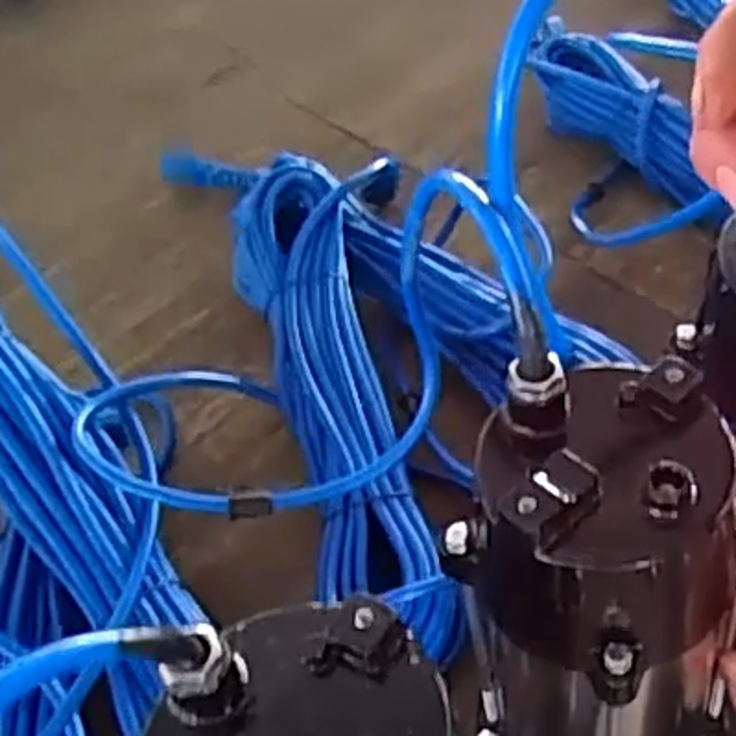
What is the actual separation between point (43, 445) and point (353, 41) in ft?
1.876

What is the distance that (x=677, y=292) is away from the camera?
71.8cm

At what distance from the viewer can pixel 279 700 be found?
0.294m

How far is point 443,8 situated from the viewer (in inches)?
41.31

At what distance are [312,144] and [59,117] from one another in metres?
0.203

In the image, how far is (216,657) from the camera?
28.5 centimetres

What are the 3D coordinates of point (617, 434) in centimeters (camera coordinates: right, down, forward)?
(8.4, 2.2, 35.0)

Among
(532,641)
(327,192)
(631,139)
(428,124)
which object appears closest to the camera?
(532,641)

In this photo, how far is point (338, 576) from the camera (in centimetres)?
55.7

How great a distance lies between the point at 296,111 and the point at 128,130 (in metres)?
0.136

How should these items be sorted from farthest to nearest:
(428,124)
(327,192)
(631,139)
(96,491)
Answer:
1. (428,124)
2. (631,139)
3. (327,192)
4. (96,491)

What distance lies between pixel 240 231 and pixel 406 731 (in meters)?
0.497

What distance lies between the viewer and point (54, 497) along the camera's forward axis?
55.4cm

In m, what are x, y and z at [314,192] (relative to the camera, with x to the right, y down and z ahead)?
(-0.032, -0.113, 0.715)

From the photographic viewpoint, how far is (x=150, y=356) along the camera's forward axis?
75.4cm

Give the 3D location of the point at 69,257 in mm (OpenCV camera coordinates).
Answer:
(-217, -79, 835)

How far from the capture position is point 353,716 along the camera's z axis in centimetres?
28.7

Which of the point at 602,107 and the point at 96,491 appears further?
the point at 602,107

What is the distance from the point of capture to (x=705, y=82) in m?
0.253

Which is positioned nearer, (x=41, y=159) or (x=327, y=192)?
(x=327, y=192)

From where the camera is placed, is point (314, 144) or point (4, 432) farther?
point (314, 144)

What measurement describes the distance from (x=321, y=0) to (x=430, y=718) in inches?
35.70

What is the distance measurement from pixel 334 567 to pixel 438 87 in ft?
1.607
